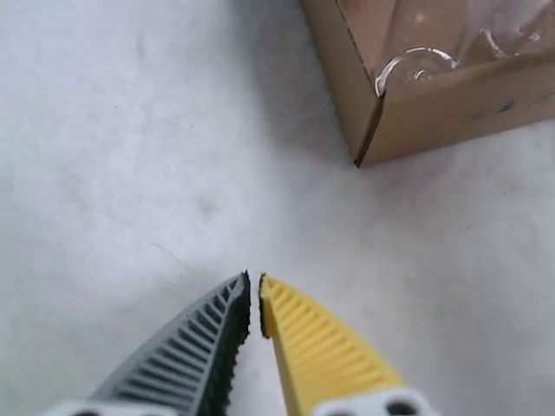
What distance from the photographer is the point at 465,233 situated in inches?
6.57

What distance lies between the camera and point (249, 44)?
0.20 metres

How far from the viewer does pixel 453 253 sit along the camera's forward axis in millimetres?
165

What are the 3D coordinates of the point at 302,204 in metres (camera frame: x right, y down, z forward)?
(0.011, -0.003, 0.175)

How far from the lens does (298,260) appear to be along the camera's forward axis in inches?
6.66

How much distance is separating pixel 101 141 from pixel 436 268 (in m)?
0.16

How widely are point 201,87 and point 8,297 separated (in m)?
0.13

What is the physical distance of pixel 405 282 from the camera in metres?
0.17

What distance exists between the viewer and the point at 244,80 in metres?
0.19

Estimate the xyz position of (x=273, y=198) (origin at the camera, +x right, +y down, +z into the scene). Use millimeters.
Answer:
(-2, -5, 176)

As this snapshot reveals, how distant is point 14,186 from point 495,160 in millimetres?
223

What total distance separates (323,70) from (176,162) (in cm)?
8.6

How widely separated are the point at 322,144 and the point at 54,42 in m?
0.15

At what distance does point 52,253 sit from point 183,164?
7.1cm

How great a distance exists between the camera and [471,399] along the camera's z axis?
15.1 cm

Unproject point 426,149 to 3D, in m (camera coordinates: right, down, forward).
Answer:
(0.068, -0.028, 0.181)

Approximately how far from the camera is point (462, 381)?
153 millimetres

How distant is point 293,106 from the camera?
0.616 ft
